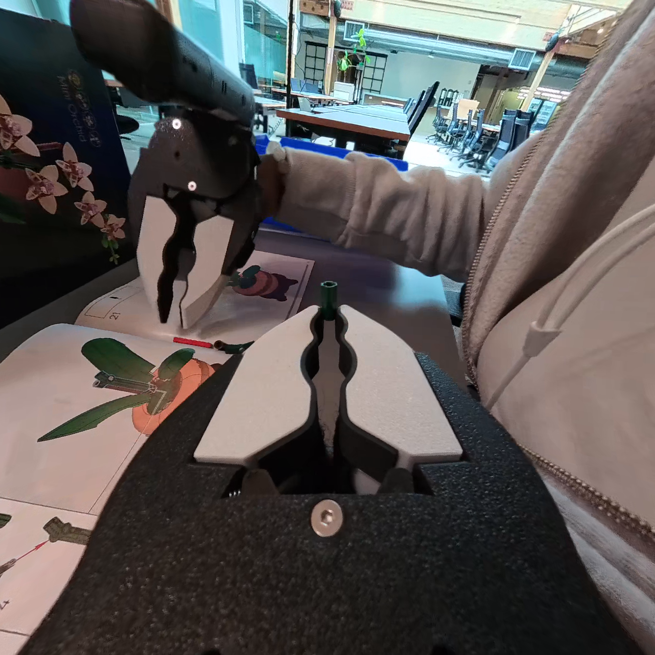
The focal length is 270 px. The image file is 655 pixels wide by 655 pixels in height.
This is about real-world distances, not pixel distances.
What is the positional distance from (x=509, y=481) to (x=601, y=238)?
17.1 centimetres

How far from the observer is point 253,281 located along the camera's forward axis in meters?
0.32

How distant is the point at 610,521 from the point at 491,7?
25.795 feet

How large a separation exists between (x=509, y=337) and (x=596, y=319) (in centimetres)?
5.7

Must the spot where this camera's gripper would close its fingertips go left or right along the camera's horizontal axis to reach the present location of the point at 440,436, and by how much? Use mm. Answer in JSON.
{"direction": "right", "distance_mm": 28}

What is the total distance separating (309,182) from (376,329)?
20.7cm

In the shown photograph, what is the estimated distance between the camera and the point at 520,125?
294.2 centimetres

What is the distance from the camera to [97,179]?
259 mm

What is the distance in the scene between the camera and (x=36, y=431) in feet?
0.53

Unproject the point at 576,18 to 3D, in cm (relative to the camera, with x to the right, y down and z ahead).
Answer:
(427.7, -530.3, 472.3)

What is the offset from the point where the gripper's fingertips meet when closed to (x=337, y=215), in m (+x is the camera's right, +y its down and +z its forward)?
(0.010, -0.103, 0.131)

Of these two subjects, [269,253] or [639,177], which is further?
[269,253]

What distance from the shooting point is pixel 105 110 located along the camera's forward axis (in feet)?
0.82

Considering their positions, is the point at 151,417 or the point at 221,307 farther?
the point at 221,307

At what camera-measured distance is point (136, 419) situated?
0.574 feet

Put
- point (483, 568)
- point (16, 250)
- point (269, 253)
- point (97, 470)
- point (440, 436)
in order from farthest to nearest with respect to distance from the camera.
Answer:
1. point (269, 253)
2. point (16, 250)
3. point (97, 470)
4. point (440, 436)
5. point (483, 568)

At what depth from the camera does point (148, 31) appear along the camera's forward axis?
0.362ft

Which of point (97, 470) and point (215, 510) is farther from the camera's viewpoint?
point (97, 470)

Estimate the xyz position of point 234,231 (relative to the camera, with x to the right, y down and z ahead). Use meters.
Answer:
(-0.069, -0.071, 0.202)

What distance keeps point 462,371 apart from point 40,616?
29.0 centimetres

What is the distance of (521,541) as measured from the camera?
4.9 cm

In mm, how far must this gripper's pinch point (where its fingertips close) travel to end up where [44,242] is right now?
261

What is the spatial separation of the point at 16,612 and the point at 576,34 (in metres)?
8.42

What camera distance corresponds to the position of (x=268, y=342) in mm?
102

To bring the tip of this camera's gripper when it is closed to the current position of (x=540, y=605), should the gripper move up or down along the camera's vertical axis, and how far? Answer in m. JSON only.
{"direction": "down", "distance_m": 0.049}

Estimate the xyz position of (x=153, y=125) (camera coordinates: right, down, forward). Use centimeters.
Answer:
(-237.7, -274.9, 374.3)

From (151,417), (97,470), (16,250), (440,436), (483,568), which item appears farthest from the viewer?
(16,250)
